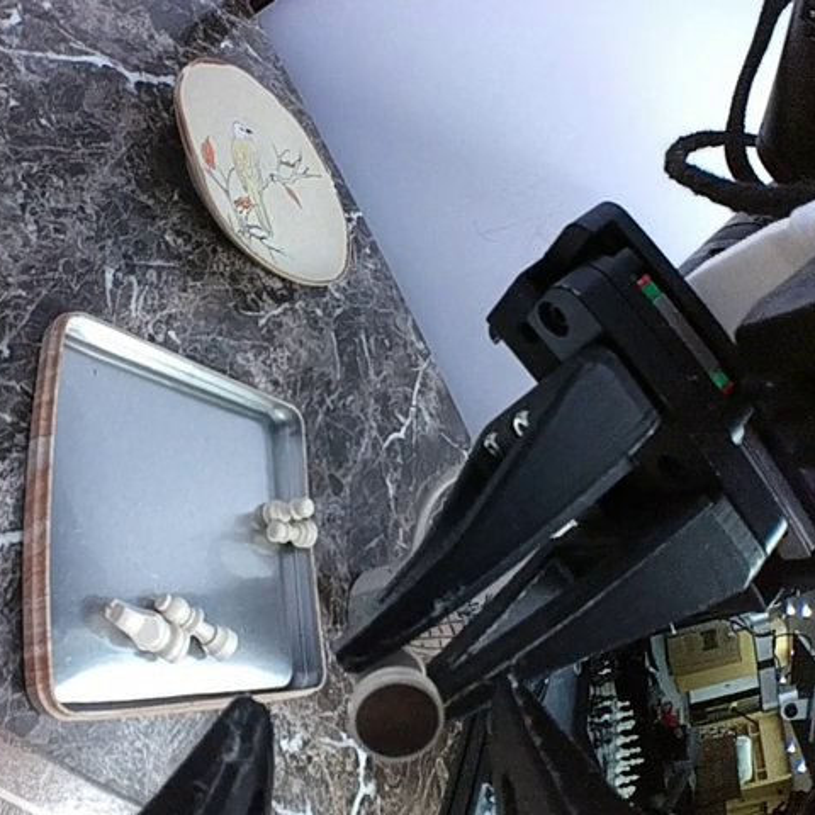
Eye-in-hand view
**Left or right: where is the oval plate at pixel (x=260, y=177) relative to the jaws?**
Left.

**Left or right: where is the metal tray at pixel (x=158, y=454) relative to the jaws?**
Left.

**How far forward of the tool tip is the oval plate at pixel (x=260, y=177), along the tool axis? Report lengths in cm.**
About 38.8 centimeters.

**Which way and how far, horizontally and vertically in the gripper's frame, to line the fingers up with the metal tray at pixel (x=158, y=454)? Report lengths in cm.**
10.5 centimeters to the left, then 4.2 centimeters down.

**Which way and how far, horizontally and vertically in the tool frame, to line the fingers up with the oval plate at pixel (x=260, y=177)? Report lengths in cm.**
8.7 centimeters to the left, then 8.0 centimeters up.

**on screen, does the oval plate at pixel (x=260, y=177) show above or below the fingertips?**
Above.

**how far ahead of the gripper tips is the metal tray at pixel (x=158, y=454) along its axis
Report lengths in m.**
About 0.174 meters.

